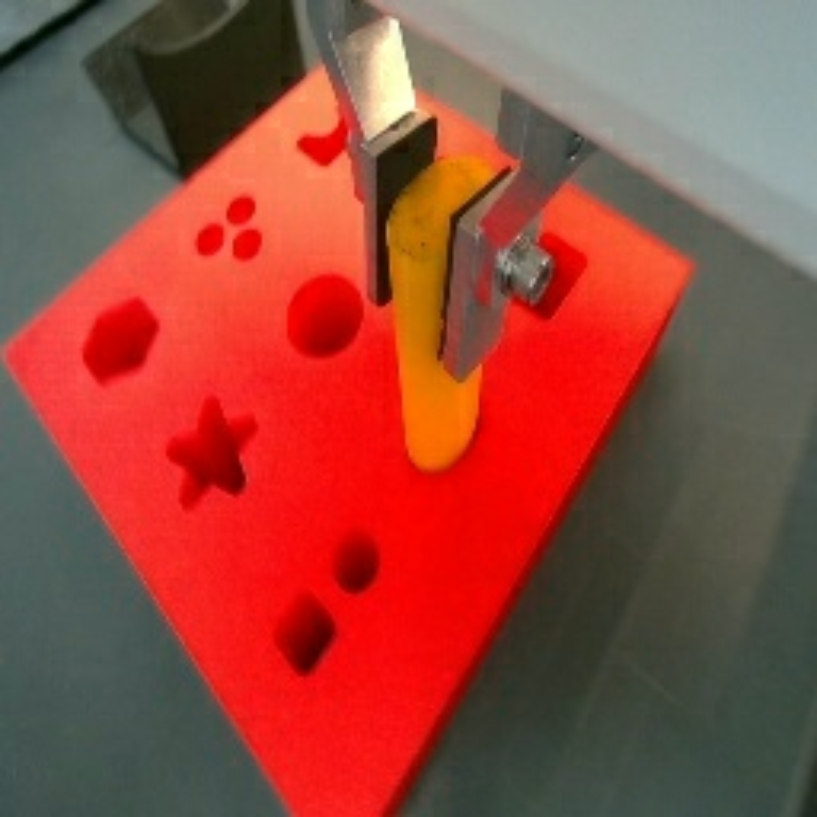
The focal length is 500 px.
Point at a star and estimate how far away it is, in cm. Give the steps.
Location: (212, 448)
Endpoints: (169, 461), (249, 439)
Size in the image = sqrt((249 - 169)**2 + (461 - 439)**2) = 83 px
Actual size ~ 3.2 cm
Distance from the camera = focal length * actual size / size in the image = 500 * 3.2 / 83 = 19.3 cm
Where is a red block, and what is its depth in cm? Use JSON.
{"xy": [193, 592], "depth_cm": 17.5}
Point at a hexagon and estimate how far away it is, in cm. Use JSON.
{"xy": [122, 336], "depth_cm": 23.8}
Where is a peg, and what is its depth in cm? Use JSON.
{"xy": [435, 346], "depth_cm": 14.5}
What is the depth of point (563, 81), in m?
0.07
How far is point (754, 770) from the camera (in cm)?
18.3
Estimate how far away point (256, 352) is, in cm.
21.6
